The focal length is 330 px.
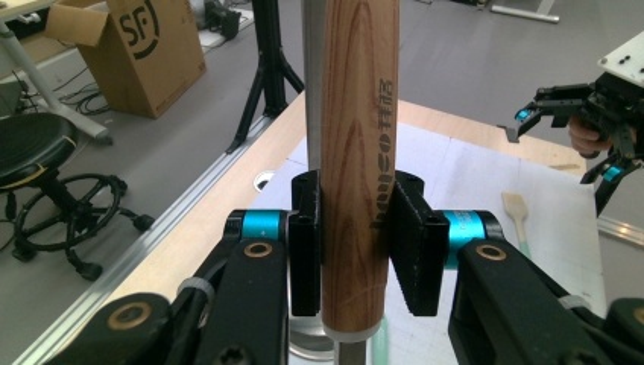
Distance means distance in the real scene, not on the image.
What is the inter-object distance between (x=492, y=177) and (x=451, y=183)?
0.254 feet

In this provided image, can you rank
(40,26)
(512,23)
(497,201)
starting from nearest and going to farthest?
(497,201), (40,26), (512,23)

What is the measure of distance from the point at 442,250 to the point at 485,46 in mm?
2561

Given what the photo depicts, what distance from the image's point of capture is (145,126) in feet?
5.306

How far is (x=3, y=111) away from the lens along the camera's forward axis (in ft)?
5.246

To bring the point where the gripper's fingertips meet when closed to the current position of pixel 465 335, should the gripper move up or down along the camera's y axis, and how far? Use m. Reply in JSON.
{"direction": "down", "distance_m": 0.026}

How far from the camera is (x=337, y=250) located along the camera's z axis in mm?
92

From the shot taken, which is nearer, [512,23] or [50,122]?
[50,122]

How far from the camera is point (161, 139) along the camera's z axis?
5.109ft

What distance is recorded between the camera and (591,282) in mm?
442

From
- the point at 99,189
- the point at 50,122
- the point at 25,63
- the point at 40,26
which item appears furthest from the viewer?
the point at 40,26

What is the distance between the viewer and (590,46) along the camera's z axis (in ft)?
7.324

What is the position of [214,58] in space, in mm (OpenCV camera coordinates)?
(-677, -779, 2069)

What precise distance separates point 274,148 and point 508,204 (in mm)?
416

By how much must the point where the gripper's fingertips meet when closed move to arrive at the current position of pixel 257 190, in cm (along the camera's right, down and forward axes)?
(-11.9, 0.7, 44.2)

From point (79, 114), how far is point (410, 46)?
1.943 metres

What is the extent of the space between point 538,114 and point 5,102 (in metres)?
2.261

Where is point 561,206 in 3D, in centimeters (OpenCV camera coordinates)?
(38.7, 3.8, 53.0)

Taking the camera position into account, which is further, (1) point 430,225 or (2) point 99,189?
(2) point 99,189

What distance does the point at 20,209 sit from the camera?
1200 mm

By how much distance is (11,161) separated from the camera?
2.790 feet

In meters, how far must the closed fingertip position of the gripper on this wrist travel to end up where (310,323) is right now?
0.326

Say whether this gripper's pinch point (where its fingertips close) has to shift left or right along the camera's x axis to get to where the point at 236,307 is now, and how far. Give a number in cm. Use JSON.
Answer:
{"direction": "left", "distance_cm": 2.4}

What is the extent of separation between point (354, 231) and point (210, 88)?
1.936 metres

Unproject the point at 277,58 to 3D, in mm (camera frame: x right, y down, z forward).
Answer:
(-198, -542, 1442)

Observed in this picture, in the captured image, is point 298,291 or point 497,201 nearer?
point 298,291

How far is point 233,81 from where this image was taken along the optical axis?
189.7 centimetres
